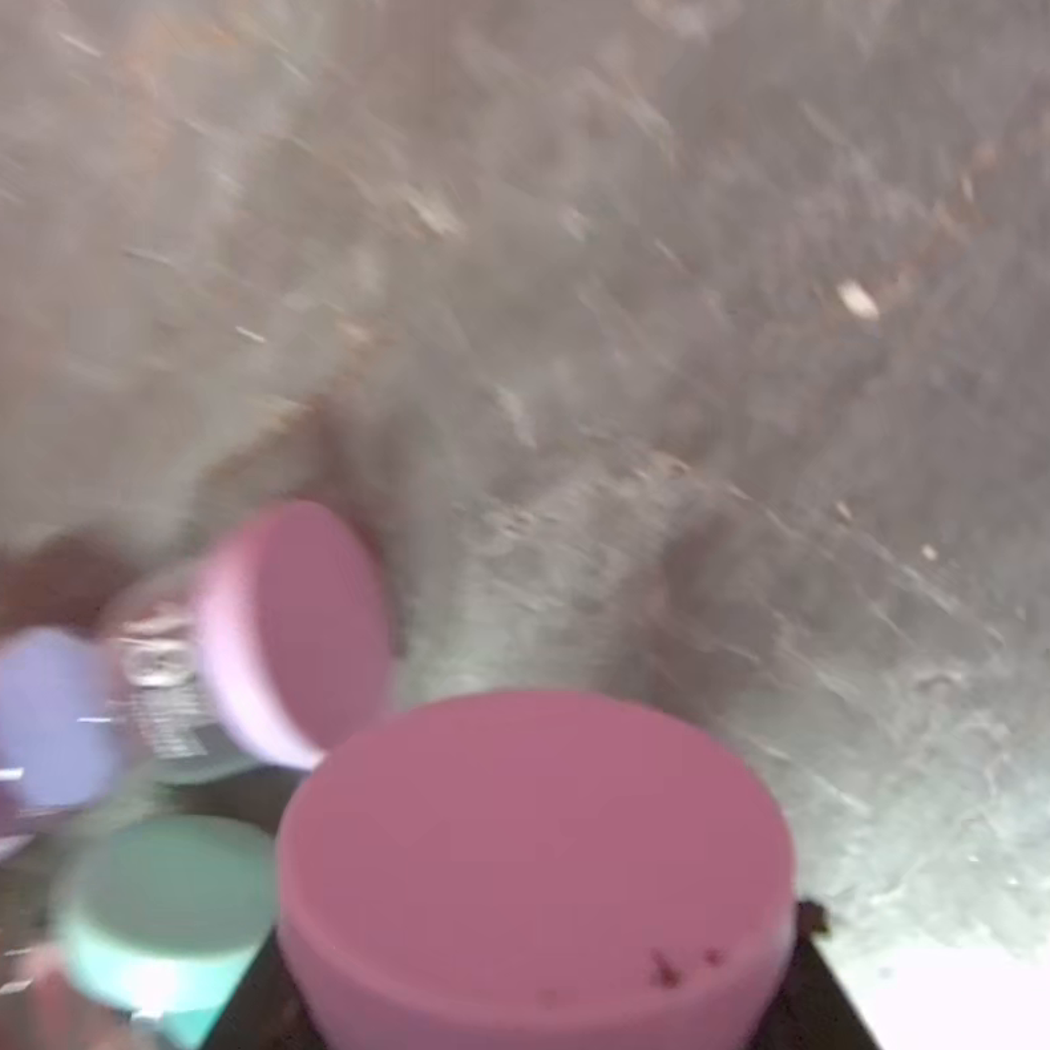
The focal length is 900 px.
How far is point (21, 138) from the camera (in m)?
0.22
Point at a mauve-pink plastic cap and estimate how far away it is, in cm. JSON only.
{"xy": [530, 853], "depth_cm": 7.0}
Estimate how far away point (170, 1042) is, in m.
0.18
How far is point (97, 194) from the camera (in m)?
0.21
